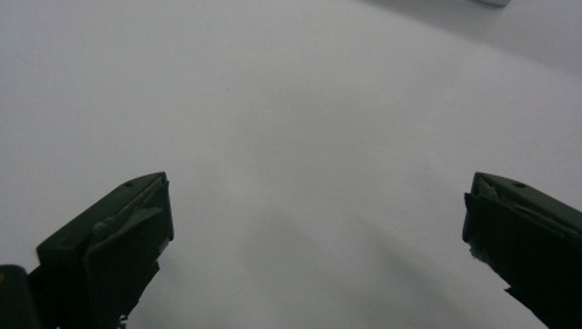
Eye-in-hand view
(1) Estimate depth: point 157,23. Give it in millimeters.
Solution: The depth is 206 millimeters.
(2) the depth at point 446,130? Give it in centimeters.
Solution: Maybe 15.4 centimeters.
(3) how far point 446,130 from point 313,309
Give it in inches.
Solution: Looks like 4.3 inches.
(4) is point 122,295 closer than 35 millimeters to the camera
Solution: nope
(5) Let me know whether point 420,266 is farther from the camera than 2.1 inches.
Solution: yep
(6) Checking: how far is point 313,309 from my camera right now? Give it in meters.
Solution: Roughly 0.115 meters.
